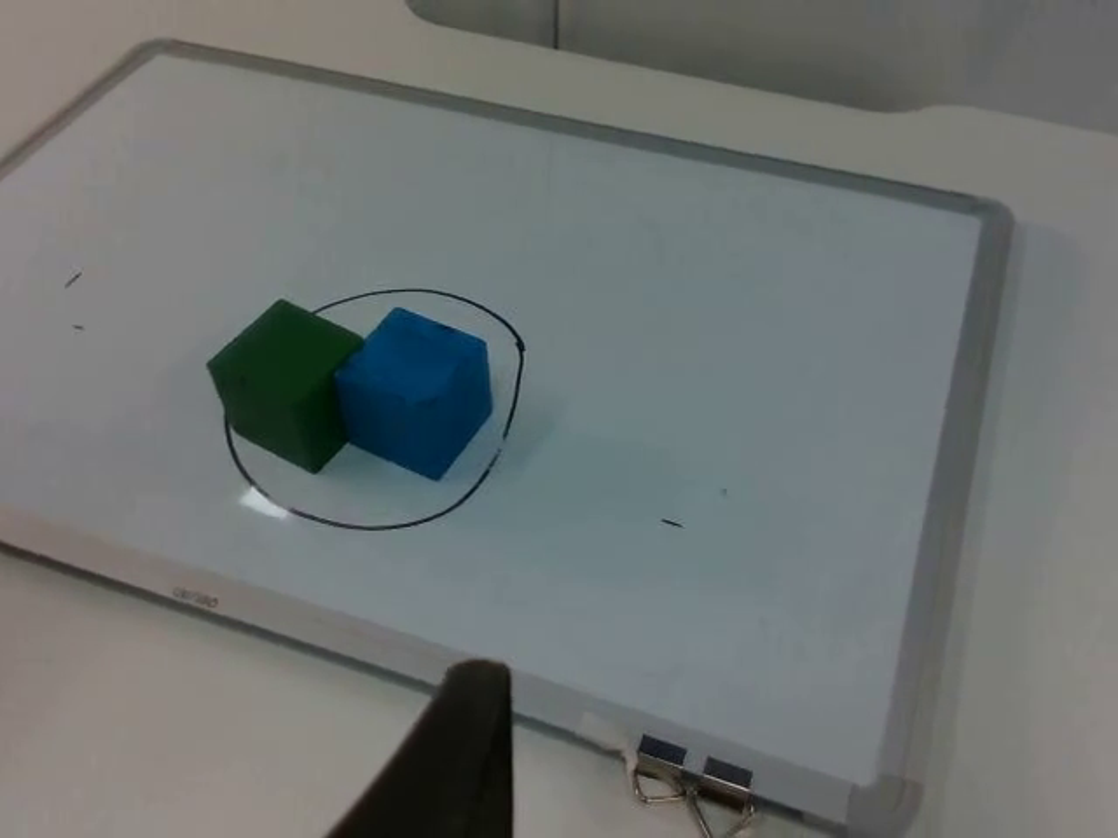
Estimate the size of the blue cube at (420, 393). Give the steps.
Real size ≈ 7.2 cm
Opposite edges: (347, 360), (484, 422)
Size in the image = √((484 − 347)² + (422 − 360)²) = 150 px
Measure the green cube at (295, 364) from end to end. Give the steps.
Real size ≈ 6.6 cm
Opposite edges: (257, 443), (319, 318)
Size in the image = √((319 − 257)² + (443 − 318)²) = 140 px
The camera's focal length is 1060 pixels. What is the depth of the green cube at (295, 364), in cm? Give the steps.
Distance = focal length × real size / size in the image = 1060 × 6.6 / 140 = 50.0 cm
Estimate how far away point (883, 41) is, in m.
0.690
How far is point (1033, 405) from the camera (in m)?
0.512
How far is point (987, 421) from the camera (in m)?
0.506
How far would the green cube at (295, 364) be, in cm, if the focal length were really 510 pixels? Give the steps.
Distance = focal length × real size / size in the image = 510 × 6.6 / 140 = 24.0 cm
